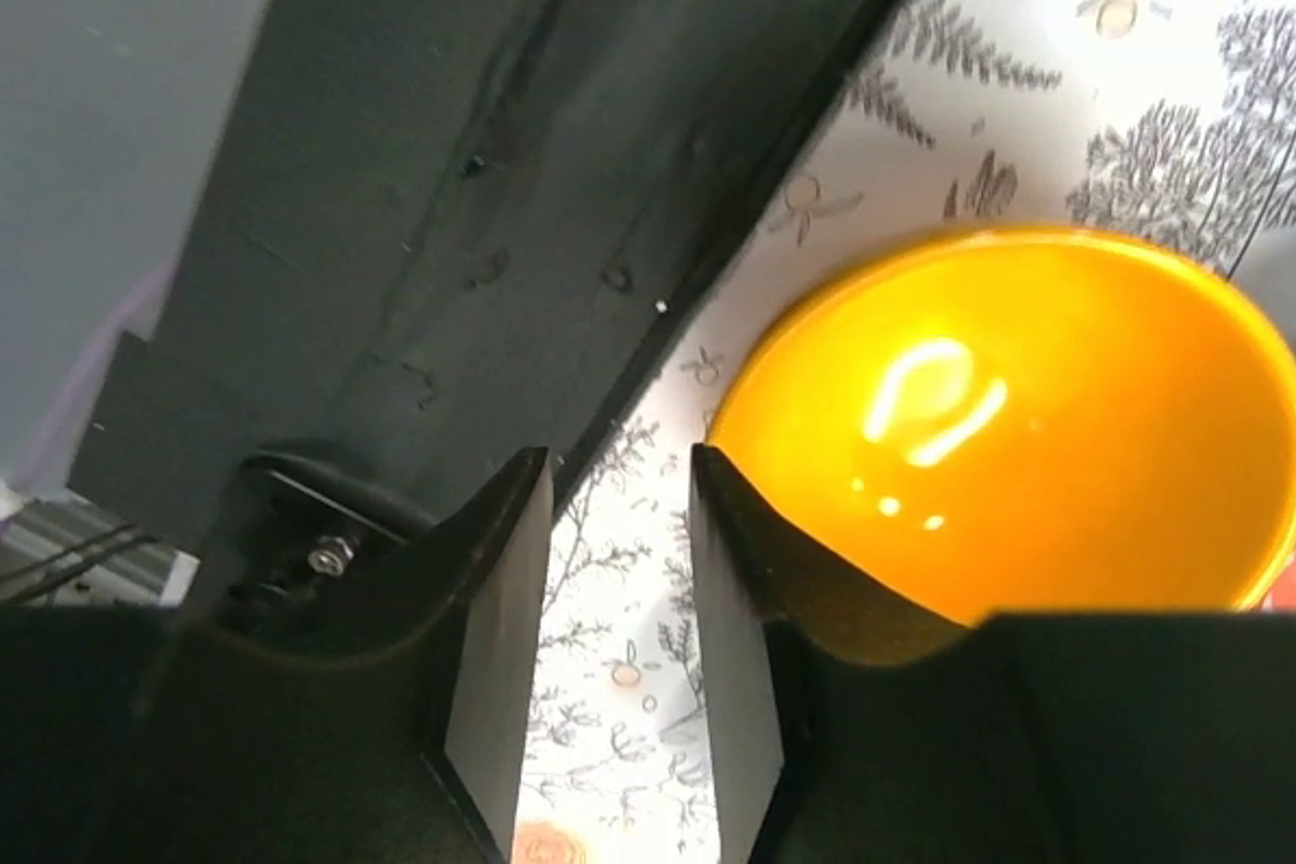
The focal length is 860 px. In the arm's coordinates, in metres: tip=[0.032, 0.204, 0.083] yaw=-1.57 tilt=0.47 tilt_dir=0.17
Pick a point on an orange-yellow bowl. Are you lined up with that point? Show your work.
Orange-yellow bowl: at (1017, 430)
Spot straight below the gripper: (646, 311)
Gap right in the picture ~ 0.087 m
Gap up in the picture ~ -0.017 m
Picture right, in the arm's axes = (cos(yaw), sin(yaw)) = (cos(-1.57), sin(-1.57)) = (0.001, -1.000)
Picture up, in the arm's axes = (-sin(yaw), cos(yaw)) = (1.000, 0.001)
Move = gap right * picture right + gap up * picture up = 0.087 * (0.001, -1.000) + (-0.017) * (1.000, 0.001) = (-0.017, -0.087) m
Goal = tip + move = (0.032, 0.204) + (-0.017, -0.087) = (0.015, 0.117) m
Length of the move = sqrt((-0.017)**2 + (-0.087)**2) = 0.089 m
Lined up (within 0.02 m)? 0.089 >= 0.02, so no
